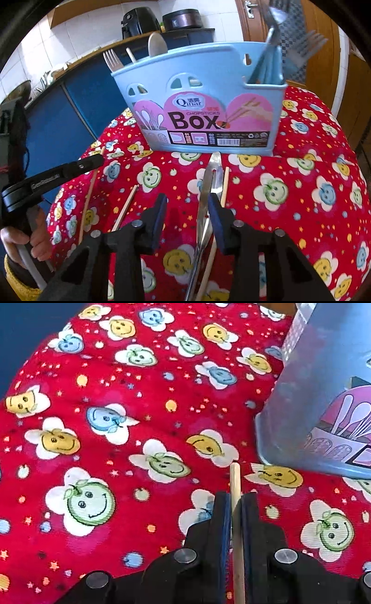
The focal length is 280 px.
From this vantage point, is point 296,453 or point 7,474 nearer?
point 7,474

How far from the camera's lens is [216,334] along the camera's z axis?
291 mm

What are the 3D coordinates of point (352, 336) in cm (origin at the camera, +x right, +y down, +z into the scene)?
(8.0, -5.7, 11.3)

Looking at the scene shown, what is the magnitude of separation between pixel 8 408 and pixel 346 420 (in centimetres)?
23.6

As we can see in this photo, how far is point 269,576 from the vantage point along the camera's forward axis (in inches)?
3.03

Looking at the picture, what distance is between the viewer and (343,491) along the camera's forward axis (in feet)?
0.572

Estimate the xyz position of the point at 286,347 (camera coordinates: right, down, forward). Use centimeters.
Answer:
(10.7, -11.4, 27.8)

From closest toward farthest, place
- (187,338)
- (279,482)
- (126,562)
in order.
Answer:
(126,562) → (279,482) → (187,338)

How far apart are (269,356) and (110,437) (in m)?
0.198

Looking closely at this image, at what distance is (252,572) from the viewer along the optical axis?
0.254ft

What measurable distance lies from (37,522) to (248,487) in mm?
124

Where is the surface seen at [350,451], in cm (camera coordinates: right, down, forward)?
(11.1, 0.1, 17.0)

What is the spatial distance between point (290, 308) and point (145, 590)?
1416 millimetres

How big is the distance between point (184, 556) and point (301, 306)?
24.8cm

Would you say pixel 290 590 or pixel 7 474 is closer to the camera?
pixel 290 590

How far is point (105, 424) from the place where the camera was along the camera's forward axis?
0.194 m

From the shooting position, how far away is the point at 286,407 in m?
0.173

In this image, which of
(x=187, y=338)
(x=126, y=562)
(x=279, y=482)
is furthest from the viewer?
(x=187, y=338)

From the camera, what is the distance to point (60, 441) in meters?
0.174

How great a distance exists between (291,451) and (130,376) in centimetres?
13.6

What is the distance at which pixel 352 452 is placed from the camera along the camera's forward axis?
171 millimetres

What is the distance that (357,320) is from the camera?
0.106 metres
